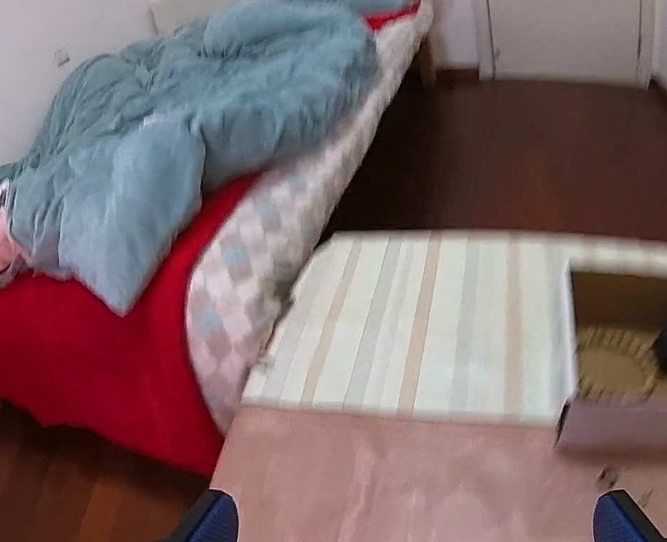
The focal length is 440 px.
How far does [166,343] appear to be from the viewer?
0.46m

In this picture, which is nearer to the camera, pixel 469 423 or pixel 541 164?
pixel 469 423

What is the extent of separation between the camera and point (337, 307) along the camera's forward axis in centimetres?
42.6

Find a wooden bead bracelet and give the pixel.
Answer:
[612,359]

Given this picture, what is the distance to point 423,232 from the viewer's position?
3.930 ft

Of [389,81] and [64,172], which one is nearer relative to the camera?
[64,172]

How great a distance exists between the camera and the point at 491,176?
1.34 m

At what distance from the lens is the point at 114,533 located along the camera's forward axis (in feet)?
2.54

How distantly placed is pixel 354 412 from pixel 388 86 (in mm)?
922

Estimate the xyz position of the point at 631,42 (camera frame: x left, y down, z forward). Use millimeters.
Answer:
(-1422, -1317, 1659)

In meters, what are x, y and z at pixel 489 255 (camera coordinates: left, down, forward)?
(-0.156, -0.019, 0.422)

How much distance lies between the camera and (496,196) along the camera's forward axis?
4.097 ft

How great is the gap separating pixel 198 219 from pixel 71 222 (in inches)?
7.13

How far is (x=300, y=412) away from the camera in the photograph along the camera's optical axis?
34.7 centimetres

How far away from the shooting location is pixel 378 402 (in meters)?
0.33

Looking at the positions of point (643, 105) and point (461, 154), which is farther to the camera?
point (643, 105)

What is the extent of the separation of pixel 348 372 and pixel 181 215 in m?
0.28

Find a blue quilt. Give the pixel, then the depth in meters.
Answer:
(162, 147), 0.487 meters

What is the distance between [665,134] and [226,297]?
1837 mm

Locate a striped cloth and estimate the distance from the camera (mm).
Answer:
(424, 309), 392 mm
